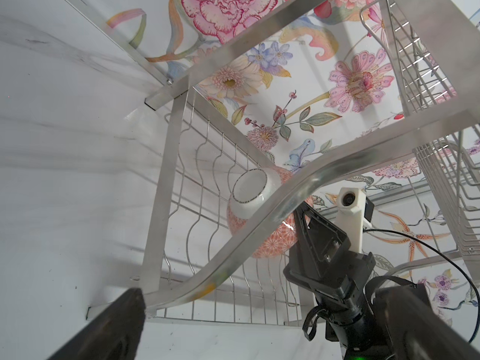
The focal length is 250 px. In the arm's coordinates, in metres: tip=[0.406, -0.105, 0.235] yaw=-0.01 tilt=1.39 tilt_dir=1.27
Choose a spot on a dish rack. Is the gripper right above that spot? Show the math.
Dish rack: at (211, 285)
Spot straight below the gripper: (4, 357)
Gap right in the image ≈ 0.054 m
Gap up in the image ≈ 0.037 m
Image right, in the arm's axes = (cos(yaw), sin(yaw)) = (cos(-0.01), sin(-0.01)) = (1.000, -0.010)
Image up, in the arm's axes = (-sin(yaw), cos(yaw)) = (0.010, 1.000)
Move = gap right * image right + gap up * image up = 0.054 * (1.000, -0.010) + 0.037 * (0.010, 1.000) = (0.054, 0.036) m
Target = tip + move = (0.406, -0.105) + (0.054, 0.036) = (0.460, -0.069) m
Length of the move = sqrt(0.054^2 + 0.036^2) = 0.065 m
Lined up (within 0.02 m)? 0.065 >= 0.02, so no
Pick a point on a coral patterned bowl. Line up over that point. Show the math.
Coral patterned bowl: at (256, 184)
Spot straight below the gripper: (4, 357)
Gap right in the image ≈ 0.100 m
Gap up in the image ≈ 0.152 m
Image right, in the arm's axes = (cos(yaw), sin(yaw)) = (cos(-0.01), sin(-0.01)) = (1.000, -0.010)
Image up, in the arm's axes = (-sin(yaw), cos(yaw)) = (0.010, 1.000)
Move = gap right * image right + gap up * image up = 0.100 * (1.000, -0.010) + 0.152 * (0.010, 1.000) = (0.102, 0.151) m
Target = tip + move = (0.406, -0.105) + (0.102, 0.151) = (0.508, 0.046) m
Length of the move = sqrt(0.102^2 + 0.151^2) = 0.182 m
Lined up to begin with (within 0.02 m)? 0.182 >= 0.02, so no
